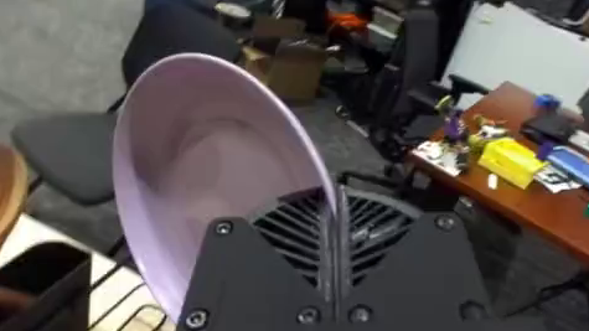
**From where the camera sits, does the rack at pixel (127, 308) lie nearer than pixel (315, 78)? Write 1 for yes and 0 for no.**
1

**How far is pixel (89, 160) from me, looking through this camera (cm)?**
146.6cm

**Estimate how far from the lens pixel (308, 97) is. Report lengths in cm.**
326.0cm

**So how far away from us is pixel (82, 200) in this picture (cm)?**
135.3cm

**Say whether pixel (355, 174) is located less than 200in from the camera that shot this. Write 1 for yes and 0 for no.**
1

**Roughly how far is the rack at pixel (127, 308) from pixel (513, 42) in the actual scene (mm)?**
2826mm

